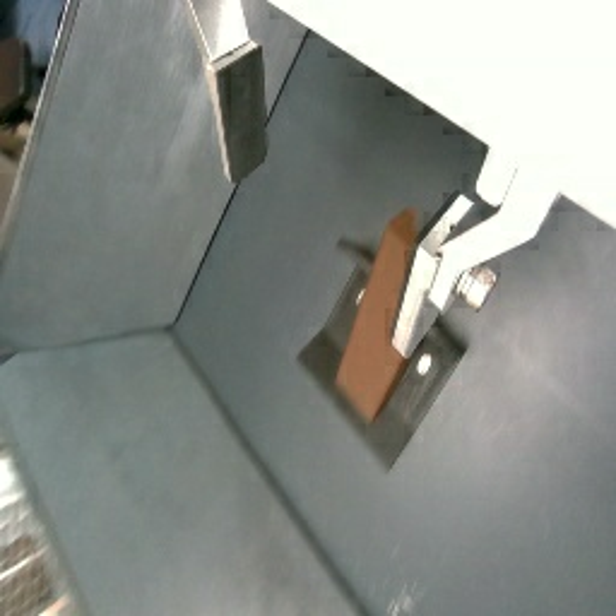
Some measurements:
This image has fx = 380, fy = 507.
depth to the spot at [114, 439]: 44.4 cm
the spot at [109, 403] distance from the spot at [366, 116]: 39.3 cm
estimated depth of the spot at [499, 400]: 32.8 cm
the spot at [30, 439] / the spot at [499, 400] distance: 50.9 cm
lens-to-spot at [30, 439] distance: 43.8 cm
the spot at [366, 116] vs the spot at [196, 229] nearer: The spot at [366, 116]
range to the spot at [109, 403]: 46.2 cm
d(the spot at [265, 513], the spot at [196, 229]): 26.5 cm
